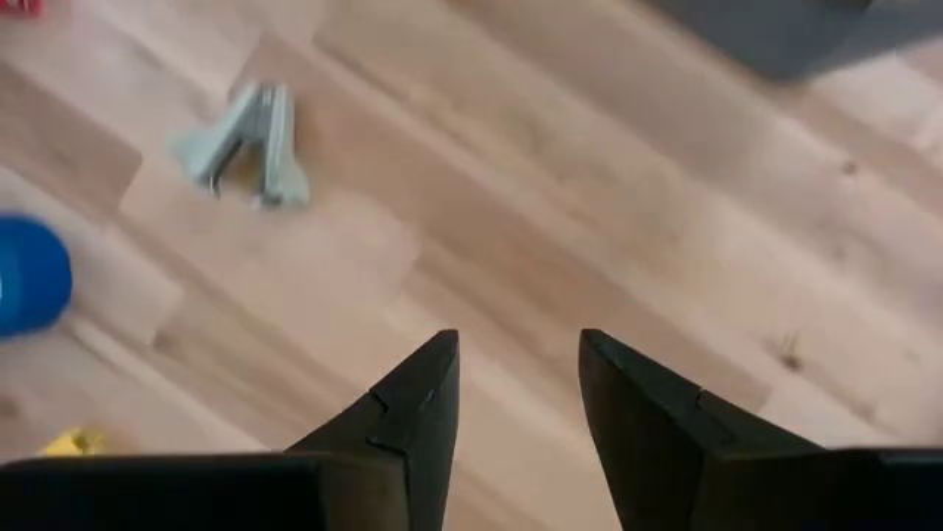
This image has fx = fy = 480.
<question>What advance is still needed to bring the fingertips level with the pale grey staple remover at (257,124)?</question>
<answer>I'd say 14.1 cm.</answer>
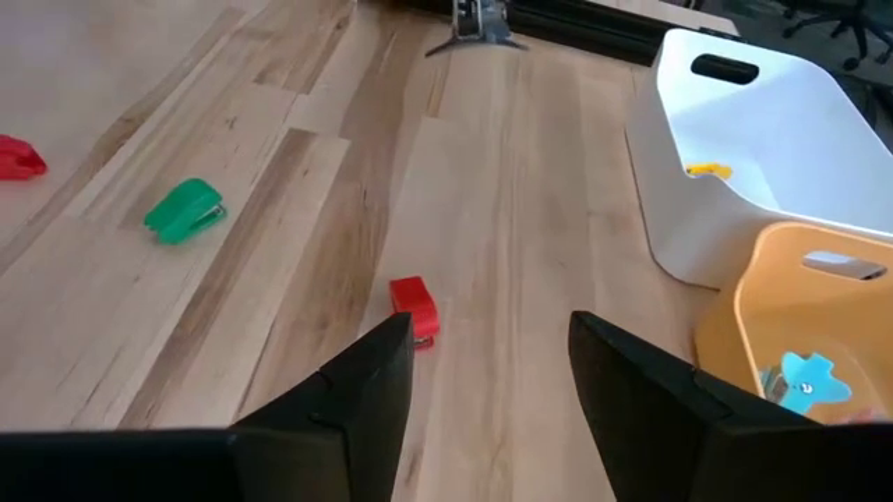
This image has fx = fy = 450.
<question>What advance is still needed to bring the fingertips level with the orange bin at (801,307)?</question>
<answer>I'd say 14.9 cm.</answer>
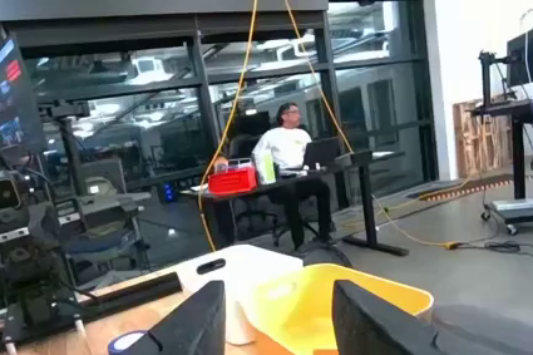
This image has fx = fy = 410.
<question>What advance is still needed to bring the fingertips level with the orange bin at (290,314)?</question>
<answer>I'd say 37.1 cm.</answer>
